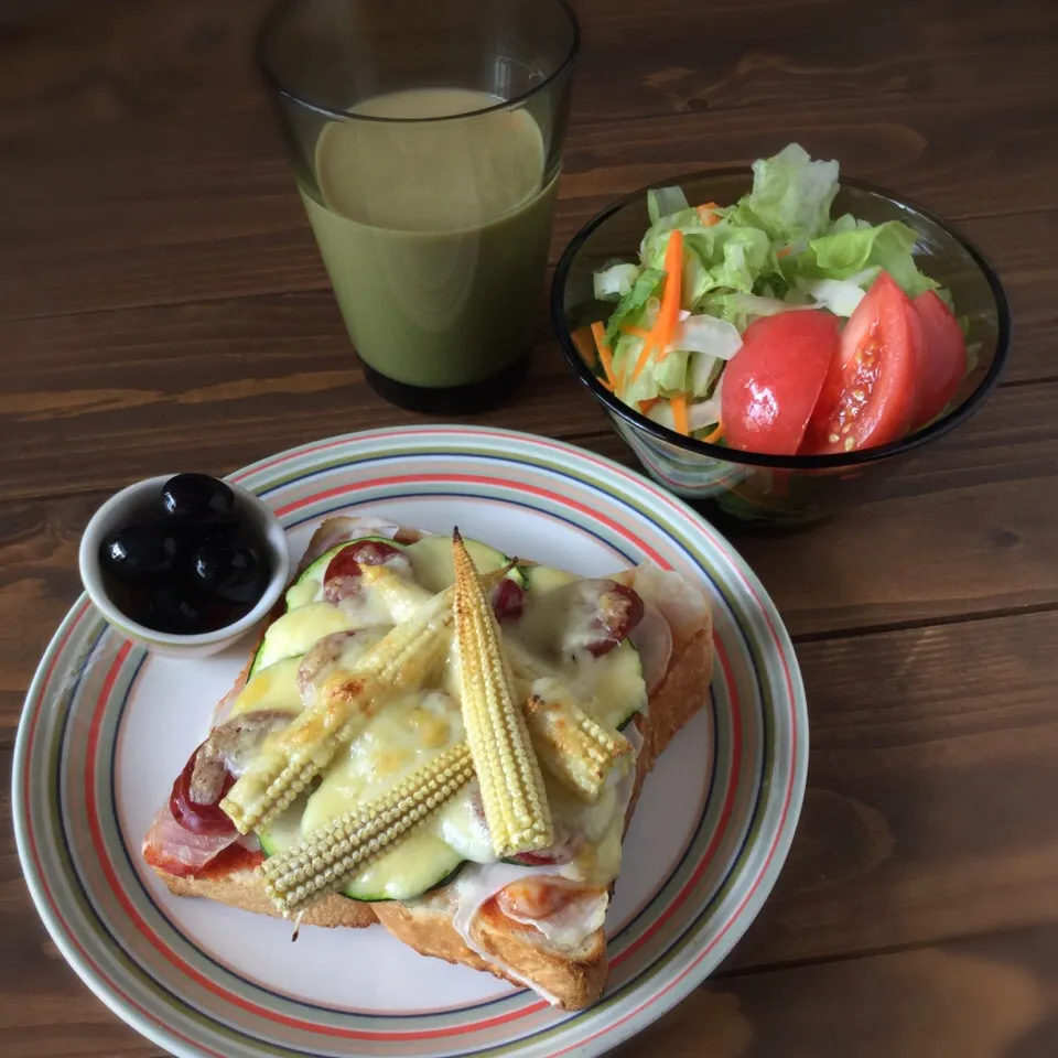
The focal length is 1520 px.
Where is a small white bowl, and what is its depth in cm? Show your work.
Pixel: (171, 639)
Endpoints: (78, 560), (285, 582)
Size in pixels = √((285 − 78)² + (582 − 560)²) = 208 px
Real size ≈ 5.8 cm
Depth = focal length × real size ÷ size in pixels = 1520 × 5.8 ÷ 208 = 42.4 cm
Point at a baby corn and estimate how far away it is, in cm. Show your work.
Pixel: (496, 723)
Endpoints: (454, 531), (525, 851)
Size in pixels = √((525 − 454)² + (851 − 531)²) = 328 px
Real size ≈ 7.7 cm
Depth = focal length × real size ÷ size in pixels = 1520 × 7.7 ÷ 328 = 35.7 cm
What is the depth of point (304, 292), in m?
0.54
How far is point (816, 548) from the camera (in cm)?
46.8
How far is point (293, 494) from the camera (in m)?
0.46
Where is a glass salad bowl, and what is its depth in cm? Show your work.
Pixel: (759, 472)
Endpoints: (571, 366), (1004, 356)
Size in pixels = √((1004 − 571)² + (366 − 356)²) = 433 px
Real size ≈ 13.0 cm
Depth = focal length × real size ÷ size in pixels = 1520 × 13.0 ÷ 433 = 45.6 cm
